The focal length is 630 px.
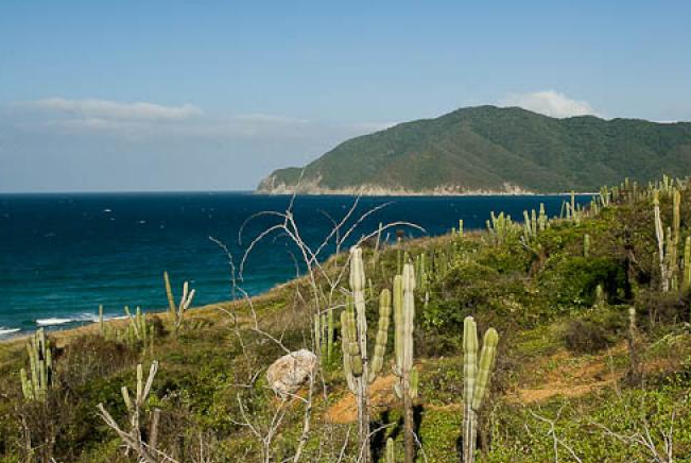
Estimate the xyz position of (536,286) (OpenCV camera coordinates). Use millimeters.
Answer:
(6272, 1798, 20870)

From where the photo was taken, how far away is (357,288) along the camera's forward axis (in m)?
8.45

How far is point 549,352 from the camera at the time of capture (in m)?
15.5

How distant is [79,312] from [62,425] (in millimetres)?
26739

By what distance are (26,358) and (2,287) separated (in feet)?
93.3

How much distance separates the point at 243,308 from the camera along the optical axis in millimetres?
31190

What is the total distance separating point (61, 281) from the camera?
47440 mm

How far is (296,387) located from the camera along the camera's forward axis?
14.5 m

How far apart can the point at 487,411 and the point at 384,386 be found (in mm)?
4463

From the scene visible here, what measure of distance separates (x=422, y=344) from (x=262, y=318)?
35.4 feet

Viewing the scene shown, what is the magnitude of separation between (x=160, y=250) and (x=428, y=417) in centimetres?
5842

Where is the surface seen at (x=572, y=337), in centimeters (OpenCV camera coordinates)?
(552, 257, 1547)

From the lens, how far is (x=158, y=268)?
53.7 metres

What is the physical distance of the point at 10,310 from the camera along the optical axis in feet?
123

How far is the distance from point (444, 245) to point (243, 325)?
13750 mm

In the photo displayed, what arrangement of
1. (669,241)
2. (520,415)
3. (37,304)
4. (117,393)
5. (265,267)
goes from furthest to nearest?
(265,267)
(37,304)
(669,241)
(117,393)
(520,415)

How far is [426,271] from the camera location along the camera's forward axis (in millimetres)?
27879

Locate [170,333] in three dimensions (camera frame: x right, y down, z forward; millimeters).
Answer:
(-6549, 3832, 23558)

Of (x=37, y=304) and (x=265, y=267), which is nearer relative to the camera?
(x=37, y=304)

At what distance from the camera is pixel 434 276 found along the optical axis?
25504 mm

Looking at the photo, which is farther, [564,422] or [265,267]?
[265,267]

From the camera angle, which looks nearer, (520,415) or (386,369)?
(520,415)

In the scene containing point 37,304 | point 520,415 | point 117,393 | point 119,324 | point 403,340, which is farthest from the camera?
point 37,304
